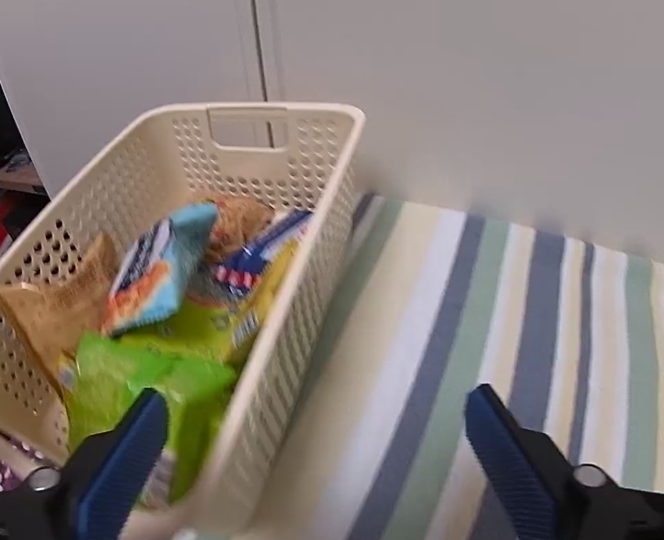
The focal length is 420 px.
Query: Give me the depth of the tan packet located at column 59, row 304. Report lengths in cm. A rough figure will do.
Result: It's about 21 cm away.
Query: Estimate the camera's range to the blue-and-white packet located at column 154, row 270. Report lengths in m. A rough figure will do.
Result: Roughly 0.21 m from the viewpoint.
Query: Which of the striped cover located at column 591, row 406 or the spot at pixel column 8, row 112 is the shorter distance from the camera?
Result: That would be the striped cover located at column 591, row 406.
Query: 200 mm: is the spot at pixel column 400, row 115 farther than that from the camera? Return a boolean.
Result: True
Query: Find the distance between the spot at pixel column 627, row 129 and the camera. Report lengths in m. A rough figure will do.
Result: Roughly 0.25 m from the viewpoint.
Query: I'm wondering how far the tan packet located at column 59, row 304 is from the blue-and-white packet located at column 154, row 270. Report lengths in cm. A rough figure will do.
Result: It's about 7 cm.
